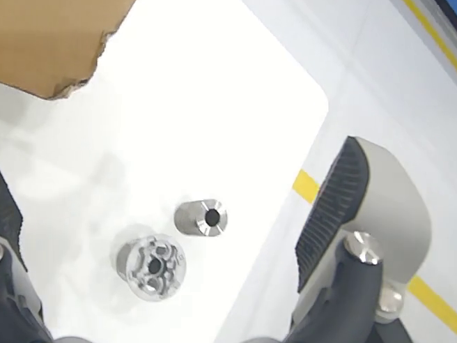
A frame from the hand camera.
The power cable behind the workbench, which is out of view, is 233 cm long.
Input: What is the length of the short cylinder at (201, 216) at its widest or tallest, whichever is longer?
Output: 5.8 cm
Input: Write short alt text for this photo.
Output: An open gripper seen from above a white surface with two small round metal parts on it.
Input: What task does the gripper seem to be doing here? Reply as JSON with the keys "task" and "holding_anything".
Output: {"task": "approaching small metal parts on a white surface, perhaps to pick one up", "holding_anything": false}
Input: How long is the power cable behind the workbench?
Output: The power cable is 233 cm long.
Input: From this photo, how wide is the short cylinder at (201, 216)?
Output: 3.7 cm
Input: Please report the distance between the lens and the short cylinder at (201, 216).
Output: 32.6 cm
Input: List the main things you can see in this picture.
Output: There are two small silvery metal parts, a torn-edged piece of brown cardboard, a white surface, yellow stripes and the grey and black fingers of a gripper.
